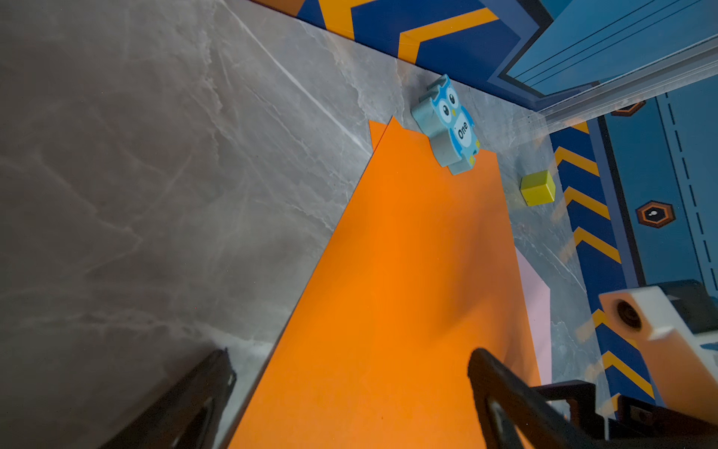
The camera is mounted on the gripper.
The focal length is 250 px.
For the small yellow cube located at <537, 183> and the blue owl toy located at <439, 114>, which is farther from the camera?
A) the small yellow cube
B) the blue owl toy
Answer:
A
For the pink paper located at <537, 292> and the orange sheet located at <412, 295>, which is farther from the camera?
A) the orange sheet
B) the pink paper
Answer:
B
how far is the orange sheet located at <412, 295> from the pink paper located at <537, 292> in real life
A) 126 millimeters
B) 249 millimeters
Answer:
B
